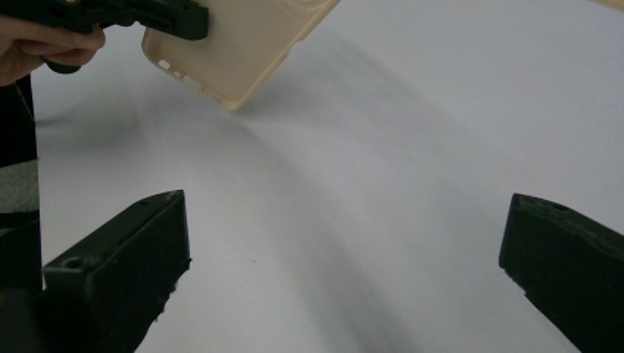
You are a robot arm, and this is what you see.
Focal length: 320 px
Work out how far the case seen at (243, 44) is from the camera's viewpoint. Roughly 8.4 in.
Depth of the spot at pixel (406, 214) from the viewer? Roughly 8.0 in.
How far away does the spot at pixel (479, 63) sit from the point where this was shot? Roughly 10.4 in.
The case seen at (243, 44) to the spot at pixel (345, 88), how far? Roughly 3.9 in.
